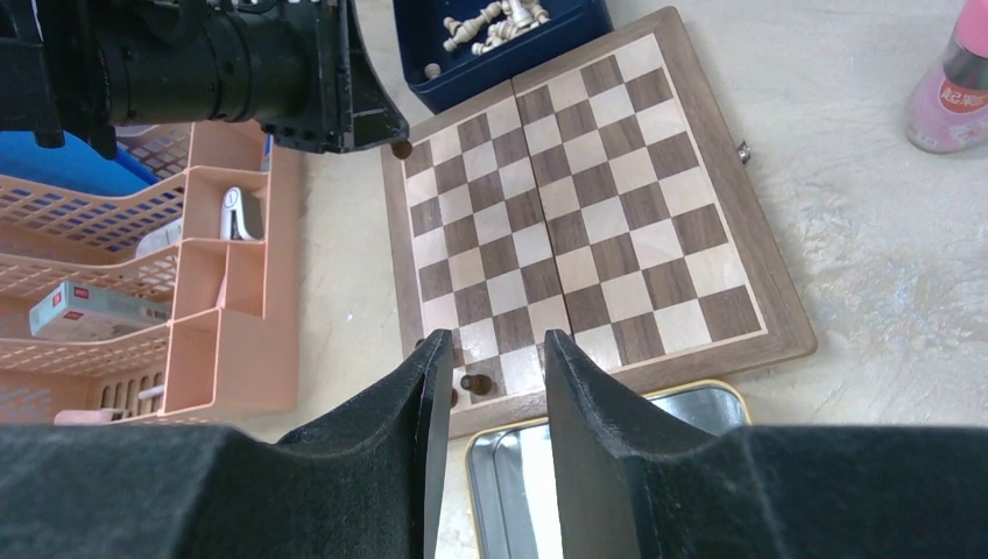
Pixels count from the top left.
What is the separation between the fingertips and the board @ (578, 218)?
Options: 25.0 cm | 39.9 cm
25.0 cm

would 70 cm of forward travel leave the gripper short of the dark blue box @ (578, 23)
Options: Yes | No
No

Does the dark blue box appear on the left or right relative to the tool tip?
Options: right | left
right

